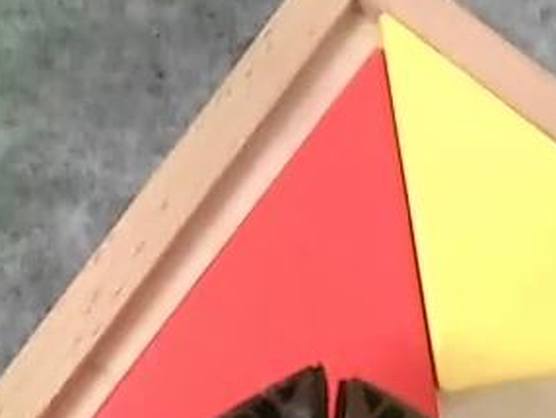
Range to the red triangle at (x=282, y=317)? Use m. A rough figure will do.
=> 0.15
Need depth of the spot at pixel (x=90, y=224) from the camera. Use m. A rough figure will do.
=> 0.16
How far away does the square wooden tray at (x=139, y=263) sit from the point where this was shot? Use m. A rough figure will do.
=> 0.16
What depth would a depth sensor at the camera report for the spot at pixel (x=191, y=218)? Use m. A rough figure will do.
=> 0.16
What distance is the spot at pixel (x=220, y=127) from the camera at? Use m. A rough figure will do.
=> 0.16
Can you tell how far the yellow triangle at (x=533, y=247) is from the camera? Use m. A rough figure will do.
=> 0.16
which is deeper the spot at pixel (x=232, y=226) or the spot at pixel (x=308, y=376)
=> spot at pixel (x=232, y=226)
